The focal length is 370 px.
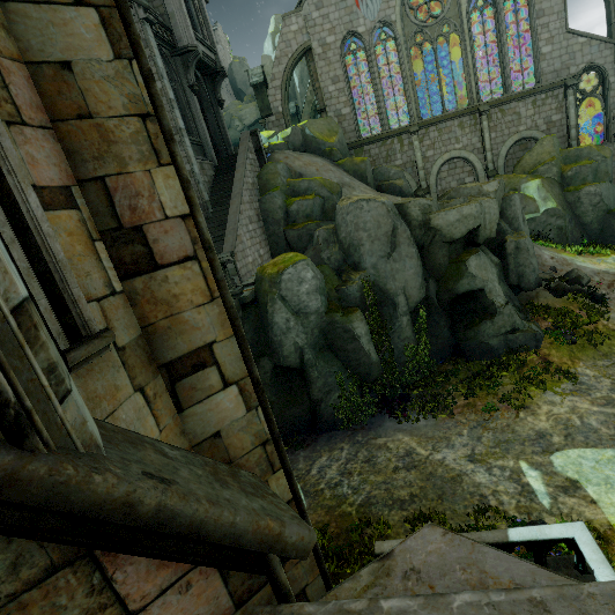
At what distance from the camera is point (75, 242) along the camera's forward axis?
10.3 feet

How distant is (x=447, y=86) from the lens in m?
51.1

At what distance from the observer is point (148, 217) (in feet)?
11.9

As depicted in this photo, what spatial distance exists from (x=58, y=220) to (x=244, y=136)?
66.6 feet

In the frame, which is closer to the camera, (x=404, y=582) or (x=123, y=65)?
(x=404, y=582)

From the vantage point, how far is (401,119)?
210 feet

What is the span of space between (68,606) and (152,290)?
2486 millimetres

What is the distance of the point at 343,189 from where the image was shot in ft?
71.5

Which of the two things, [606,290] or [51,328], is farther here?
[606,290]

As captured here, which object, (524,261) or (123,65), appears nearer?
(123,65)

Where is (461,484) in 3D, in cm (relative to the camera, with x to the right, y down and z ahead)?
(443, 507, 1022)

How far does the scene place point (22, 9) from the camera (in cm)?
305

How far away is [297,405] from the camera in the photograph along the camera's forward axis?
46.5 ft

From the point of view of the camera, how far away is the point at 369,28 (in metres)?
25.8

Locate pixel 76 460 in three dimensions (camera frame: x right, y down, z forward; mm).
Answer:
(-1037, 696, 1742)

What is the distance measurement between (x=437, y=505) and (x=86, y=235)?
404 inches

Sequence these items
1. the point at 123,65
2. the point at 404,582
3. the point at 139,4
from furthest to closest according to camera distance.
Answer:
the point at 139,4
the point at 123,65
the point at 404,582

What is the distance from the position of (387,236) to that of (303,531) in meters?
14.0

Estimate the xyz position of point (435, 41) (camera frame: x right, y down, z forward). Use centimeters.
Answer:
(896, -1851, 2543)

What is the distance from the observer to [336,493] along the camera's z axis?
36.8 ft

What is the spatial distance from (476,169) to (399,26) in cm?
1117

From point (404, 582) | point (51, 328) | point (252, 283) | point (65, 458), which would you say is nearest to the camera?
point (65, 458)

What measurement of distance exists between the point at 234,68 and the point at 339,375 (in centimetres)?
5988
